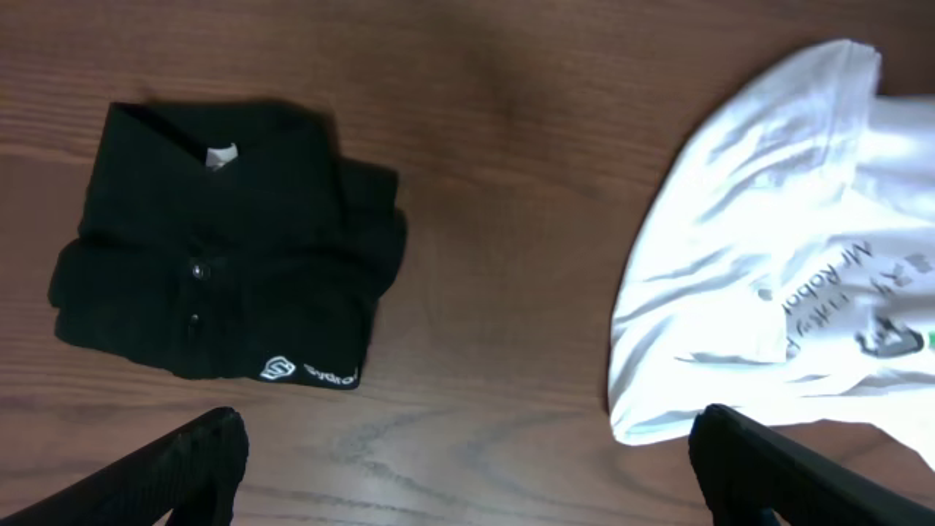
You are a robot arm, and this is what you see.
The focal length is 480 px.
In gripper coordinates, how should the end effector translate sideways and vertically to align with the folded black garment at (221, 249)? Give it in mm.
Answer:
175mm to the left, 65mm down
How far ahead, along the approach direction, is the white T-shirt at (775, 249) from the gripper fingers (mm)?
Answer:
Roughly 310mm
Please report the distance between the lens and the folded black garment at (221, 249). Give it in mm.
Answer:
Roughly 333mm
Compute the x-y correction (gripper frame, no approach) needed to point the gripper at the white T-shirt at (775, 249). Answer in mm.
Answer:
270mm to the right, 100mm down
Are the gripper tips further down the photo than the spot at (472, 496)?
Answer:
No
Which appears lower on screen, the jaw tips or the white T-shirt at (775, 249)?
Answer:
The jaw tips
